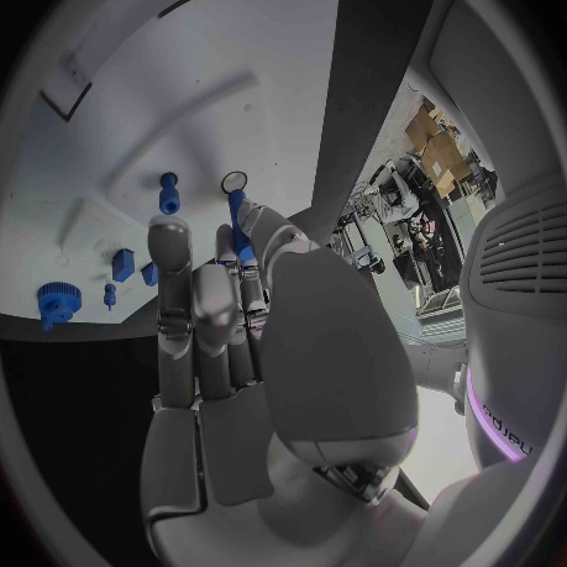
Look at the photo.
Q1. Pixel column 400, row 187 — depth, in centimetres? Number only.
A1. 178.5

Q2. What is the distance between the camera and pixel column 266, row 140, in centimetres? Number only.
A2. 10.6

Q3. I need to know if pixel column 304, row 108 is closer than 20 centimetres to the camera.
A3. yes

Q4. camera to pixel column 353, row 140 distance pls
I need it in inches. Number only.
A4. 5.7

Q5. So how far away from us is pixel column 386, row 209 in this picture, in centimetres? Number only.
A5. 215.3

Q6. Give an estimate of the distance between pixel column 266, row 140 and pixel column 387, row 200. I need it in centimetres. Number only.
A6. 306.9

